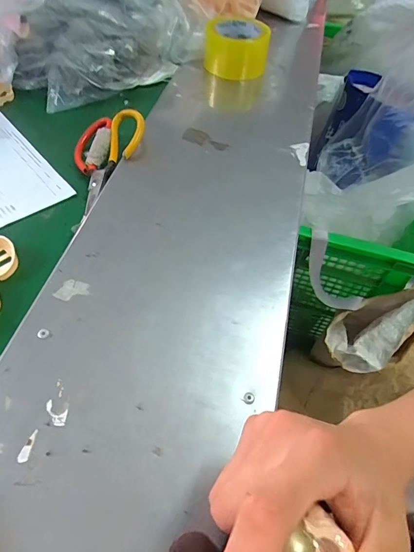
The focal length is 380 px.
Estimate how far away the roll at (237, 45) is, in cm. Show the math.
Edges: (204, 47), (269, 47)
Actual size ≈ 11.0 cm
Size in pixels = 269 − 204 = 65 px
Depth = focal length × actual size / size in pixels = 380 × 11.0 / 65 = 64.3 cm
